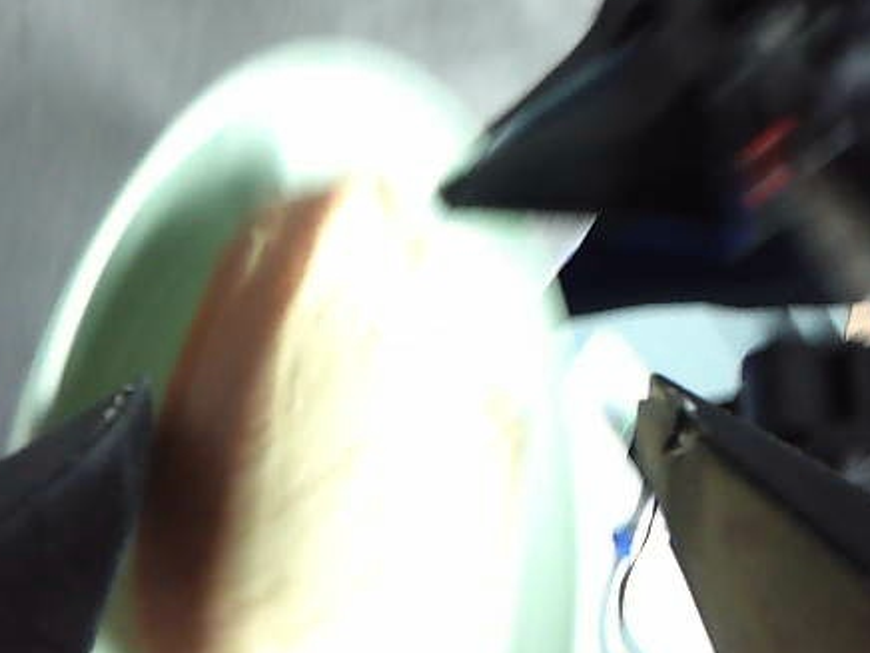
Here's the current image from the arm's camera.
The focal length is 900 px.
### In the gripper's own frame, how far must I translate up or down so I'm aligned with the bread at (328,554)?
down: 2.5cm

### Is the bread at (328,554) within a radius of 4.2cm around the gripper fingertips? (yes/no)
yes

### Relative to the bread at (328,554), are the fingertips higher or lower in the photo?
higher

